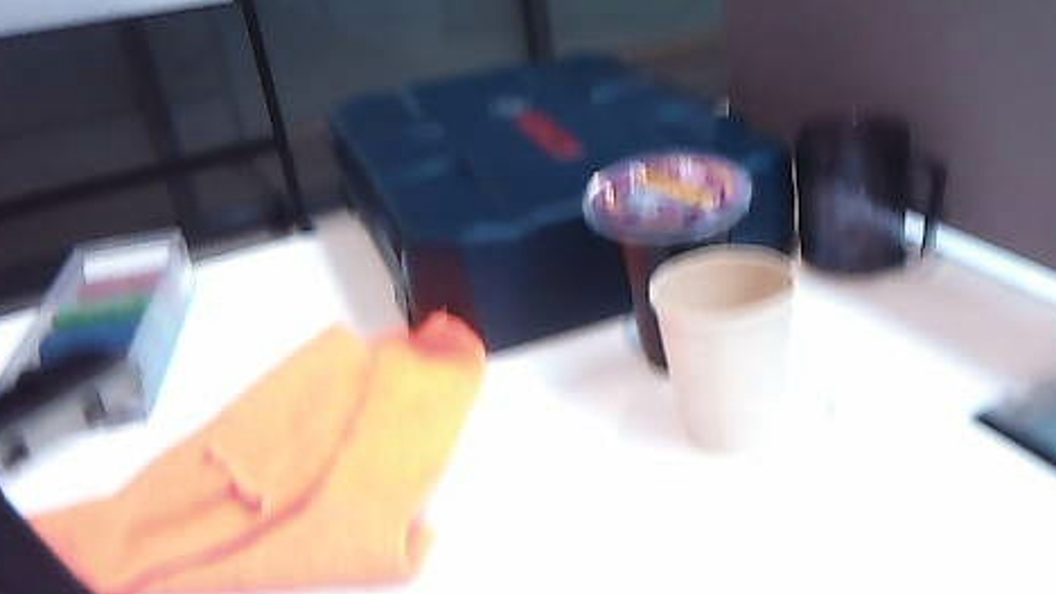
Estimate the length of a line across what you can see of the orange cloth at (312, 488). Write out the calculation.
Physical size: about 20.3 cm
Edge pixels: (149, 593), (480, 381)
Size in the image = sqrt((480 - 149)^2 + (593 - 381)^2) = 393 px
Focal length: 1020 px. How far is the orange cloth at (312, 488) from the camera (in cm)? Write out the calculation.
Depth = focal length * physical size / size in the image = 1020 * 20.3 / 393 = 52.7 cm
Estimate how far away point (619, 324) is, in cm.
67.9
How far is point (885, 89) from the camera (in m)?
0.719
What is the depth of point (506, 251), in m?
0.626
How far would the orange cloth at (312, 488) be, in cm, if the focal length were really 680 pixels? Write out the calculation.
Depth = focal length * physical size / size in the image = 680 * 20.3 / 393 = 35.1 cm
